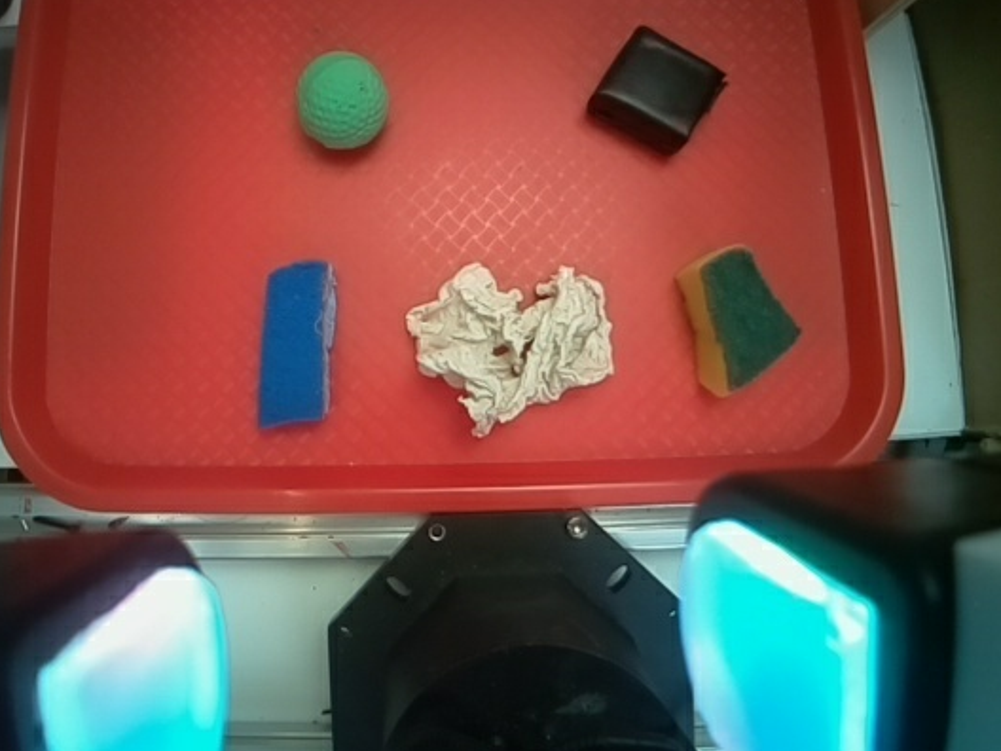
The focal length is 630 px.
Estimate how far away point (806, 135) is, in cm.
30.2
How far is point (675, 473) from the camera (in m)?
0.280
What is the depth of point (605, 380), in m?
0.290
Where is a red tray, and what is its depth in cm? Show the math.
Location: (452, 492)
Edges: (4, 195), (882, 195)
Apparent size = 882 - 4 = 878 px
Actual size: about 41.6 cm
Depth = focal length * actual size / apparent size = 630 * 41.6 / 878 = 29.8 cm
